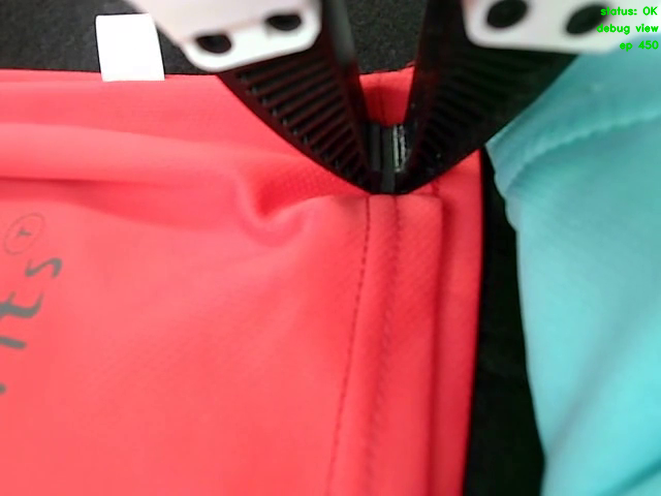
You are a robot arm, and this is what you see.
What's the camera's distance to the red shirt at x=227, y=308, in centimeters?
13.3
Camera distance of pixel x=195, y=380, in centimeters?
13.2
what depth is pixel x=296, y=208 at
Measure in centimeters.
13.6
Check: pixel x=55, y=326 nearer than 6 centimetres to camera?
No.
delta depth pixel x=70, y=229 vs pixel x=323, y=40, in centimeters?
7.4
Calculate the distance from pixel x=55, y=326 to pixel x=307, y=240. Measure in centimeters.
8.5
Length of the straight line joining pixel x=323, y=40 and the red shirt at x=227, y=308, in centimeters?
8.0
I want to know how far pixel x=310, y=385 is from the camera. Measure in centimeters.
12.3
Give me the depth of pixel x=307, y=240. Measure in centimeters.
13.0
